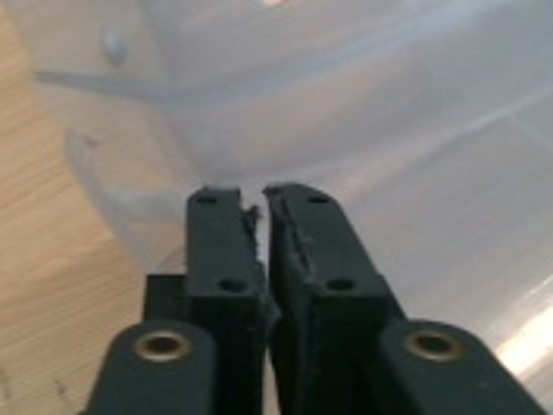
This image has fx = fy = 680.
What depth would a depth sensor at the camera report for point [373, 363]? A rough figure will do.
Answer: Measured from the camera, point [373, 363] is 75 mm away.
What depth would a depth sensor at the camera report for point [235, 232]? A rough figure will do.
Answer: Measured from the camera, point [235, 232] is 99 mm away.
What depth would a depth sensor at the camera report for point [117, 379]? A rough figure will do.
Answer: Measured from the camera, point [117, 379] is 65 mm away.
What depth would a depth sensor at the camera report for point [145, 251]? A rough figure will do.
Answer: Measured from the camera, point [145, 251] is 302 mm away.
